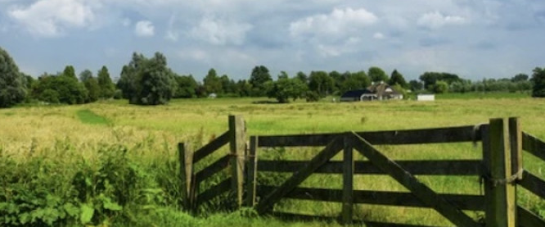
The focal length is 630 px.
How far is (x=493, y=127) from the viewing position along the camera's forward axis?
6.90 metres

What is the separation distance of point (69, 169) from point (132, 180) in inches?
38.4

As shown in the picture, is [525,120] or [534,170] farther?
[525,120]

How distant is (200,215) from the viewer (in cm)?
1016

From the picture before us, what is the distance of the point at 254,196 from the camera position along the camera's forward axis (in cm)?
998

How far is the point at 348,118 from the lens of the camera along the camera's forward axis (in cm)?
4771

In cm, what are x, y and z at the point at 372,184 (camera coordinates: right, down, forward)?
(195, 140, 1260)

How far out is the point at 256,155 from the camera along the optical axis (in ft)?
33.4

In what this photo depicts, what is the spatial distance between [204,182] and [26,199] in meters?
3.51

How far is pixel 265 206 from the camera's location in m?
9.70

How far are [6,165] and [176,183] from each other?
3201 mm

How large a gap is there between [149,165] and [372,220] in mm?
4401

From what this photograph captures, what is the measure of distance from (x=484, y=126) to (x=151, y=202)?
194 inches

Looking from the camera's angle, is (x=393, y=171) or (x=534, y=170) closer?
(x=393, y=171)

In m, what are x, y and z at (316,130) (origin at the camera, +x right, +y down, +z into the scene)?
(2.25, 0.90, 33.27)

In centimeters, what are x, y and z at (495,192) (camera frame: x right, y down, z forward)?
(236, 84, 692)

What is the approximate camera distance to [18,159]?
368 inches

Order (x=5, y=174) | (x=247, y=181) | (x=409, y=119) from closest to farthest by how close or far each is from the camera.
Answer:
(x=5, y=174), (x=247, y=181), (x=409, y=119)

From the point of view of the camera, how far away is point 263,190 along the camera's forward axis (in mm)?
10164

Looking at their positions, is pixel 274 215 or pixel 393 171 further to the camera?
pixel 274 215

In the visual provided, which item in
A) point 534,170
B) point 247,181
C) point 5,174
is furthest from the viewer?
point 534,170

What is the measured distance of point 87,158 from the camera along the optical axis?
10.3 meters

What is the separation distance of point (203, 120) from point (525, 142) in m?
39.2
